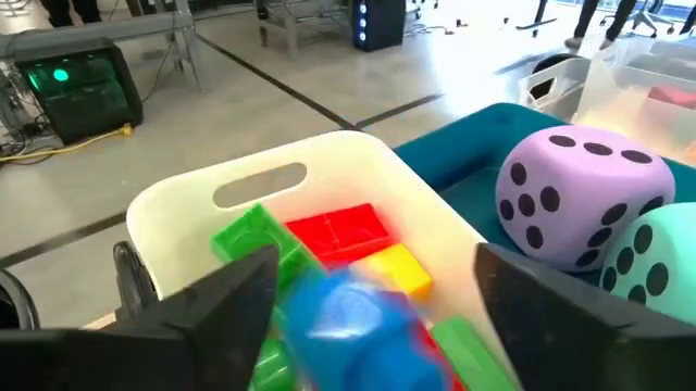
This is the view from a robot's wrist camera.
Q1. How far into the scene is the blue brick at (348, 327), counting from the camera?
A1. The estimated depth of the blue brick at (348, 327) from the camera is 145 mm.

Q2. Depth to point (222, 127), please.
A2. Point (222, 127) sits 2290 mm from the camera.

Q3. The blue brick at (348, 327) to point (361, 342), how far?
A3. The distance separating the blue brick at (348, 327) and point (361, 342) is roughly 8 mm.

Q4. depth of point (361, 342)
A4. Point (361, 342) sits 141 mm from the camera.

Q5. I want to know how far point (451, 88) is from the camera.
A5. Point (451, 88) has a depth from the camera of 2731 mm.

